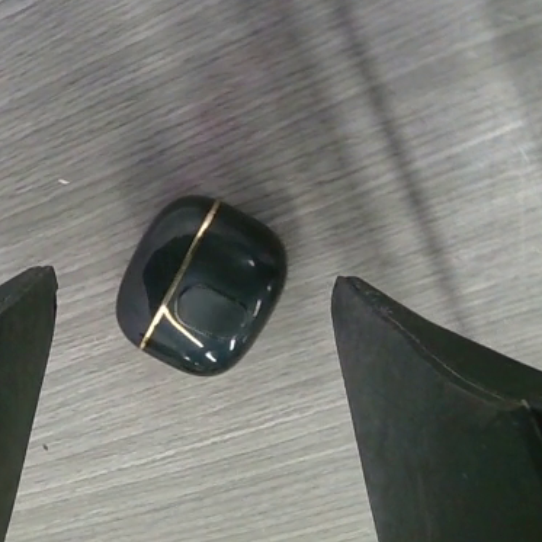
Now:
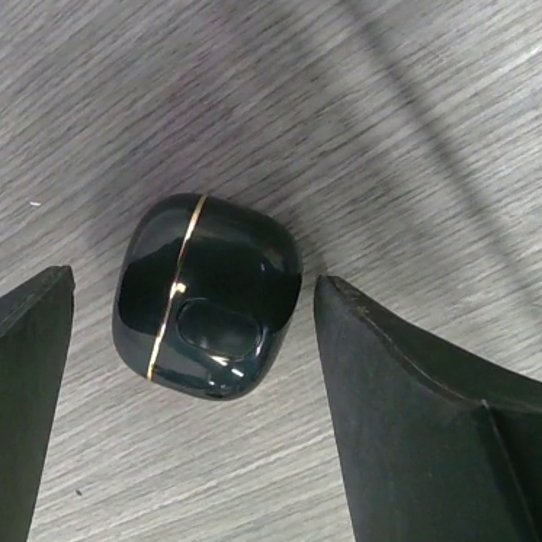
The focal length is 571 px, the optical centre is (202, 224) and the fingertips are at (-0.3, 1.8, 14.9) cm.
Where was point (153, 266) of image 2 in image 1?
[163, 253]
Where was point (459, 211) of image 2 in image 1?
[420, 249]
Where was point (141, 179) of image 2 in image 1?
[163, 176]
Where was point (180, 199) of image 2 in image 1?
[196, 200]
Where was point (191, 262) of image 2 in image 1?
[200, 254]
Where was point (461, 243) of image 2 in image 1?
[416, 275]
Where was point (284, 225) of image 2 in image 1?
[278, 236]
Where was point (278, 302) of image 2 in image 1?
[265, 300]
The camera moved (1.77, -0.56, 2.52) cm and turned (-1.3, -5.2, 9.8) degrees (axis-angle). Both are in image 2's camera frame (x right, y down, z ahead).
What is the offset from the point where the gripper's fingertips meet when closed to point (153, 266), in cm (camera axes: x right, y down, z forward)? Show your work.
Match in image 1: (163, 253)
Lens distortion: small
With the camera's turn undone = (163, 253) rotated by (1.3, 5.2, -9.8) degrees = (219, 242)
Disparity in x = 219 - 153 = 66 px
Pixels from centre = 219 - 202 = 17 px
Depth = (focal length * move right - pixels from centre * move ahead) / disparity = (571 * 1.77 - 17 * 2.52) / 66 = (1010.67 - 42.84) / 66 = 967.83 / 66 = 14.7 cm
Right of the camera = (x - centre x) * depth / focal length = (153 - 202) * 14.7 / 571 = -1.3 cm
Down from the camera = (y - centre y) * depth / focal length = (266 - 224) * 14.7 / 571 = 1.1 cm
From the fingertips = (right, down, depth) - fingertips = (-1.3, 1.1, 14.7) - (-0.3, 1.8, 14.9) = (-1.0, -0.7, -0.2) cm
Between the fingers? yes
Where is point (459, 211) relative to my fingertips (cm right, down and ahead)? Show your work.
Match in image 1: (420, 249)
Lens distortion: small
With the camera's turn undone = (420, 249) rotated by (1.3, 5.2, -9.8) degrees = (481, 193)
Disparity in x = 481 - 459 = 22 px
Pixels from centre = 481 - 202 = 279 px
Depth = (focal length * move right - pixels from centre * move ahead) / disparity = (571 * 1.77 - 279 * 2.52) / 22 = (1010.67 - 703.08) / 22 = 307.59 / 22 = 14.0 cm
Right of the camera = (x - centre x) * depth / focal length = (459 - 202) * 14.0 / 571 = 6.3 cm
Down from the camera = (y - centre y) * depth / focal length = (211 - 224) * 14.0 / 571 = -0.3 cm
From the fingertips = (right, down, depth) - fingertips = (6.3, -0.3, 14.0) - (-0.3, 1.8, 14.9) = (6.6, -2.1, -0.9) cm
Between the fingers? no
